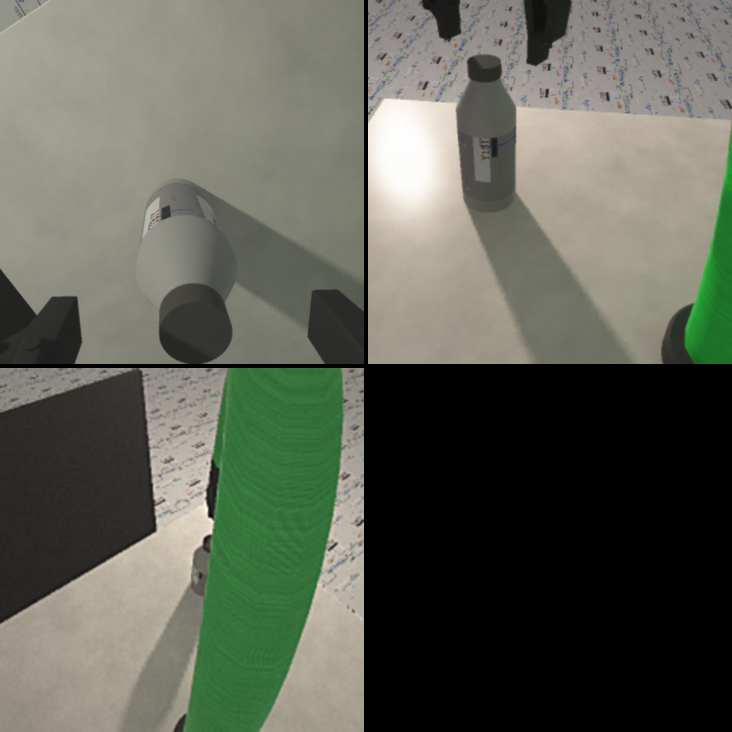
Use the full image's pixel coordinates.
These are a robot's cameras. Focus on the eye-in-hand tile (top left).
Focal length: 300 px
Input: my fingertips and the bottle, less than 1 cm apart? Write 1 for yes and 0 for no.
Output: 0
